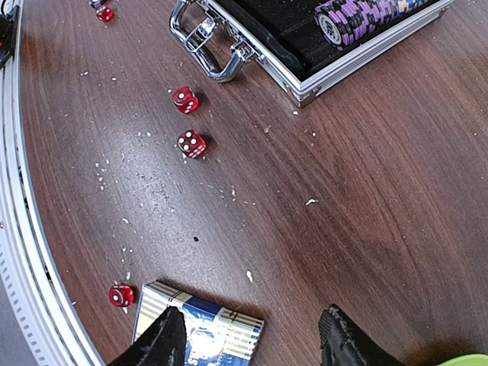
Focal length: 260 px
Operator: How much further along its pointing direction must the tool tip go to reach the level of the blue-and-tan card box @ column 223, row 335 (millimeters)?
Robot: ~37 millimeters
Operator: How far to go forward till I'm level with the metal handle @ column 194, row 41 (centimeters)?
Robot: ~16.5 centimeters
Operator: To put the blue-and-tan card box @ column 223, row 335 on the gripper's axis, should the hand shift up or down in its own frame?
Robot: down
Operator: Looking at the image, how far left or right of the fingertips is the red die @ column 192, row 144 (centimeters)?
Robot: 4.2 centimeters to the left
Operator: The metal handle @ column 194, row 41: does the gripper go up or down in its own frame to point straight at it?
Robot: up
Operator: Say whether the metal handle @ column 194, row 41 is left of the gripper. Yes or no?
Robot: yes
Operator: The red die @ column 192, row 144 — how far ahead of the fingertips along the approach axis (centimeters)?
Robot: ~11.4 centimeters
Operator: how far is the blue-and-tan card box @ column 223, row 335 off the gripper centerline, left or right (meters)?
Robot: 0.019 meters to the left
